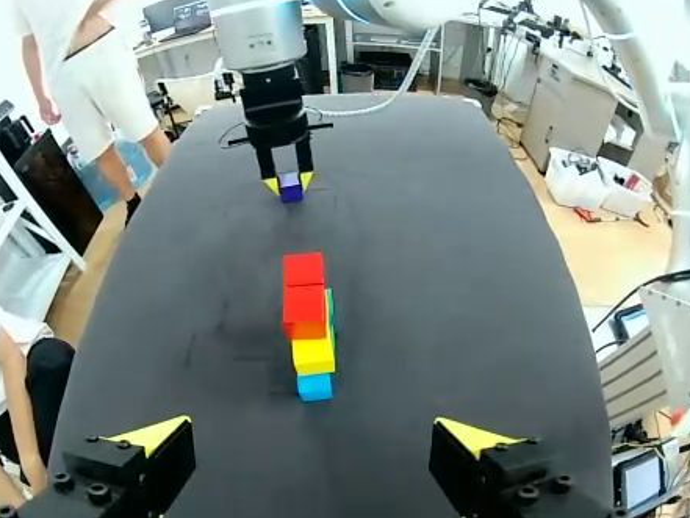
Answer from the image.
closer to camera (the spot at pixel (446, 443) vs the spot at pixel (485, 246)):
the spot at pixel (446, 443)
nearer the camera, the spot at pixel (204, 257) or the spot at pixel (573, 265):
the spot at pixel (204, 257)
nearer the camera, the spot at pixel (302, 305) or the spot at pixel (345, 299):
the spot at pixel (302, 305)
the spot at pixel (407, 52) depth from viewpoint:
2.487 m
